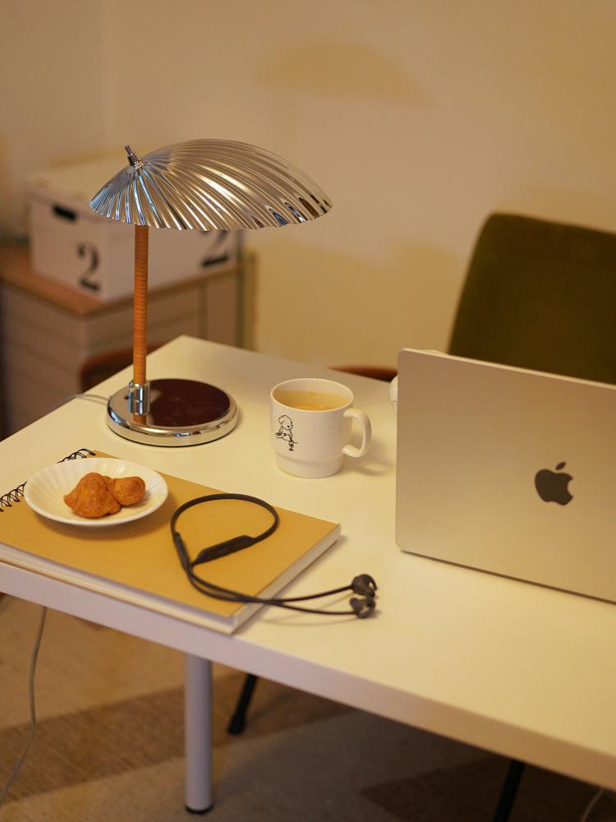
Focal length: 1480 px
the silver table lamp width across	0.22 metres
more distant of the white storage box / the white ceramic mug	The white storage box
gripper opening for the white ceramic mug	0.09 metres
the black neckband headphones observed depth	1.33 metres
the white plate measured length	0.13 metres
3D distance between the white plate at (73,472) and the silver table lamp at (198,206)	0.28 metres
